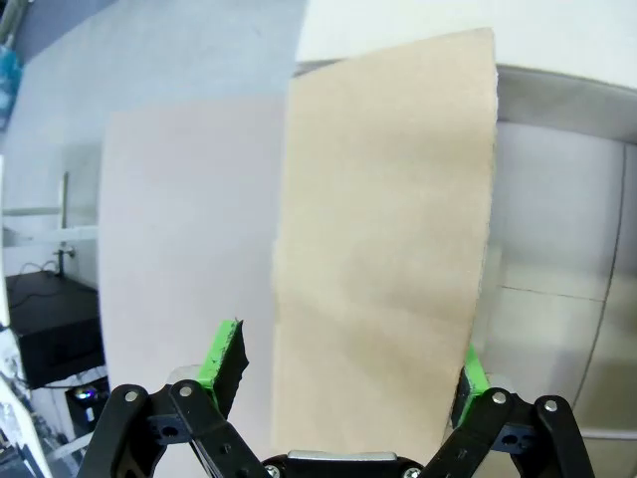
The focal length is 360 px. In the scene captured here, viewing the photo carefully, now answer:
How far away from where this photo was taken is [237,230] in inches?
13.58

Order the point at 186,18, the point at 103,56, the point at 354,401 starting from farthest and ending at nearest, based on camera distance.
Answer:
the point at 103,56 → the point at 186,18 → the point at 354,401

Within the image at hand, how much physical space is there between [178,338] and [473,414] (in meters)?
0.376

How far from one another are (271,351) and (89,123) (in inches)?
83.34

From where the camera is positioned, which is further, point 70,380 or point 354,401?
point 70,380

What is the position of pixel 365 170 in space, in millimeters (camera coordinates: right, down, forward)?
(22, -34, 164)

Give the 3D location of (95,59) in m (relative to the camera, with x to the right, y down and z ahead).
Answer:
(-1.396, -1.154, 1.731)

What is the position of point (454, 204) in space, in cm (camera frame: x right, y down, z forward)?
(5.4, -1.6, 13.7)

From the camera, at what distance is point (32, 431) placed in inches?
34.07

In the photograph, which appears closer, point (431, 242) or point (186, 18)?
point (431, 242)

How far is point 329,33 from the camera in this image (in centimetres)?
17.5

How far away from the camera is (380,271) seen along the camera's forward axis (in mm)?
163

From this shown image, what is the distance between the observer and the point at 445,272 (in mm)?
142

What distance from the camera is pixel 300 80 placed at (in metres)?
0.186

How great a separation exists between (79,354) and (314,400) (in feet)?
4.895

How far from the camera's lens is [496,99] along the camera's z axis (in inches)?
4.80

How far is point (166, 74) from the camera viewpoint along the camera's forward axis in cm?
150.6

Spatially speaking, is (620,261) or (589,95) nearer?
(589,95)

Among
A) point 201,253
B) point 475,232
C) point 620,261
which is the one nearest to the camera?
point 475,232

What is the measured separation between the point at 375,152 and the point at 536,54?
0.097 m

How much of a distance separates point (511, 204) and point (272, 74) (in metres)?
1.278

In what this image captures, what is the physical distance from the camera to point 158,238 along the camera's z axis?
0.393 m

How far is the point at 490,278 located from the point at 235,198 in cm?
24.0
